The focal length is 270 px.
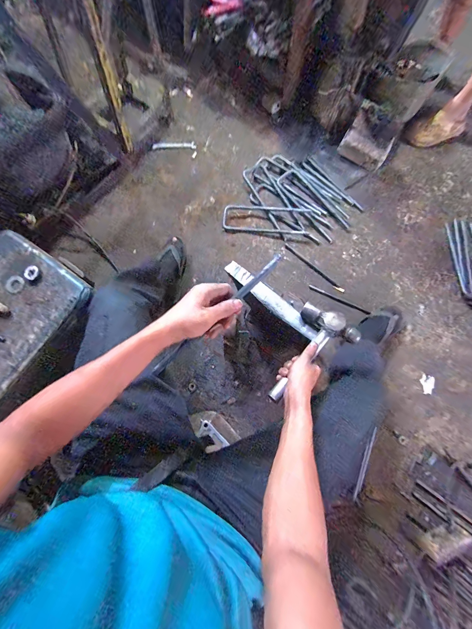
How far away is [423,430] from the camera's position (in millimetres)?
919

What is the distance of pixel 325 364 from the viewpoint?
0.979 meters

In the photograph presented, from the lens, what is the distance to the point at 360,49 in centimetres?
100.0

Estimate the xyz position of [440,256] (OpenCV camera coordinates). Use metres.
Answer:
(0.822, -0.232, 1.100)

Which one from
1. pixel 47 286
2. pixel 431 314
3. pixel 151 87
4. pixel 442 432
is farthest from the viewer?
pixel 151 87

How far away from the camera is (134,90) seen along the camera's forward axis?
126.1 cm

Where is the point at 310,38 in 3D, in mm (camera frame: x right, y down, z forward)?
(289, -1075, 1066)

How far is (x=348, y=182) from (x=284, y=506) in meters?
1.258

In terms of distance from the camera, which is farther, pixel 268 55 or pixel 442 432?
pixel 268 55

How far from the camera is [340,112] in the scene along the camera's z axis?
1.137 meters

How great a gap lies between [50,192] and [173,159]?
53.7 cm

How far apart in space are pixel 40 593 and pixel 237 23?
5.488ft

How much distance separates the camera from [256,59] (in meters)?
1.173

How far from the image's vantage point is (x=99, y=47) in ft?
2.865

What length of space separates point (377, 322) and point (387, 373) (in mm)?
180

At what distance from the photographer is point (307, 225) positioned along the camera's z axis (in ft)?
3.721

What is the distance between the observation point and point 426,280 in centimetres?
107.0

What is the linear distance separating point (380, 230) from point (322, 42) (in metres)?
0.745

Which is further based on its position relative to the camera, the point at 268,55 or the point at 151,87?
the point at 151,87

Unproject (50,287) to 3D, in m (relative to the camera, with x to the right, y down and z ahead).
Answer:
(-0.459, -0.067, 0.678)

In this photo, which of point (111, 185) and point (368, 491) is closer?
point (368, 491)

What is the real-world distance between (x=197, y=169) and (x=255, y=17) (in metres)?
0.607

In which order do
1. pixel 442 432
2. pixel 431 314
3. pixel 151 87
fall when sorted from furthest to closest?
pixel 151 87 > pixel 431 314 > pixel 442 432
